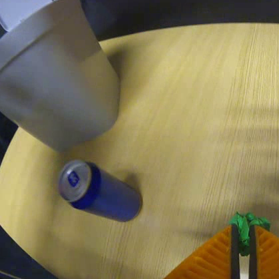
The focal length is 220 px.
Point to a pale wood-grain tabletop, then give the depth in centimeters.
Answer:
[274, 116], 22.3 centimeters

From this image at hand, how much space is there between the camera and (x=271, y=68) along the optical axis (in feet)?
0.878

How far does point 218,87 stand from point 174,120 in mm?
86

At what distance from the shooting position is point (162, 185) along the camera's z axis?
0.248 m

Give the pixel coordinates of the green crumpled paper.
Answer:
[248,224]

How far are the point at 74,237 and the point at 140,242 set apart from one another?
0.116 metres

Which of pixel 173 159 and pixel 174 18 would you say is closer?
pixel 173 159

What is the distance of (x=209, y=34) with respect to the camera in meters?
0.389

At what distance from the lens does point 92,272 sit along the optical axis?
0.781 ft

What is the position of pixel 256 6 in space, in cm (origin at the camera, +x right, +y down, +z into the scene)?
(19.9, -31.8, 31.3)

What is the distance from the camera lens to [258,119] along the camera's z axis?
0.233 meters

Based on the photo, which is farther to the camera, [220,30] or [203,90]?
[220,30]

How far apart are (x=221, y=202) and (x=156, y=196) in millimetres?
77

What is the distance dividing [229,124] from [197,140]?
0.046 meters

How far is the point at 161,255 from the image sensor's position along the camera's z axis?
0.674 feet

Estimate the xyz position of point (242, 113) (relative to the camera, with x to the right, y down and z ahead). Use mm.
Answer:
(129, -39, 248)

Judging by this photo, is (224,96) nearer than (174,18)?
Yes

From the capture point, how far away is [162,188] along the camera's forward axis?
24.6cm

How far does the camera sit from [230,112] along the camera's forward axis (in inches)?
10.11
